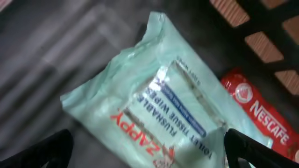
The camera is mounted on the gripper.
Moving forward 4 cm along where it's aimed, does the hand stay short of the red Nescafe sachet at (261,112)? True or false? -> false
To point the jaws dead-on at the red Nescafe sachet at (261,112), how much should they move horizontally and vertically in the gripper's frame? -> 8.8 cm right / 0.1 cm up
